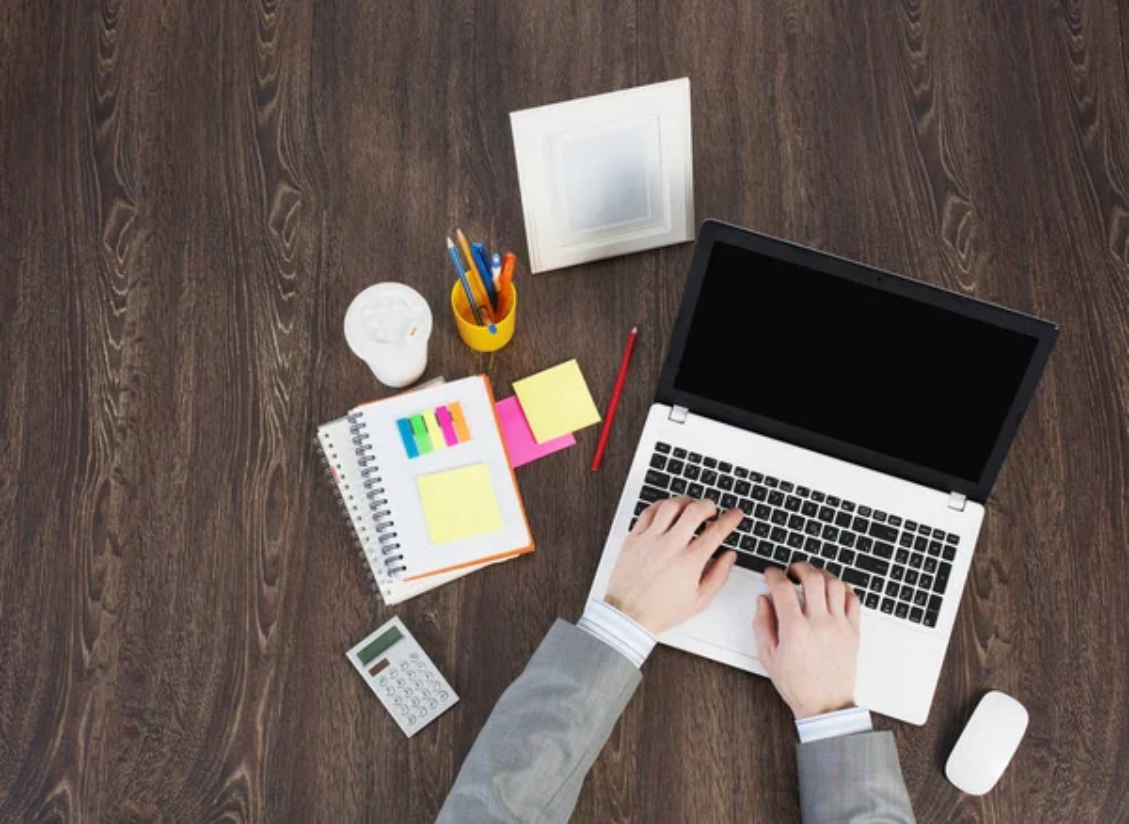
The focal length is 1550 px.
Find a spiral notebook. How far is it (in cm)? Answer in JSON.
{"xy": [426, 486], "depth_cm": 167.6}
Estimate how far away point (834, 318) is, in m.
1.633
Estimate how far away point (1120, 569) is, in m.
1.700
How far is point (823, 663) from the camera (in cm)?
160.3
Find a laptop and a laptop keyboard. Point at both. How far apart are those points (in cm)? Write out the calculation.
Laptop: at (836, 444), depth ≈ 167.6 cm
Laptop keyboard: at (815, 533), depth ≈ 167.1 cm
Gap across the image ≈ 9.8 cm
Depth gap = 167.6 - 167.1 = 0.5 cm
Distance = √(gap across the image² + depth gap²) = √(9.8² + 0.5²) = 9.8 cm
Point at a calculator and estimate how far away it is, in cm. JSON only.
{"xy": [403, 676], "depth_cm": 165.4}
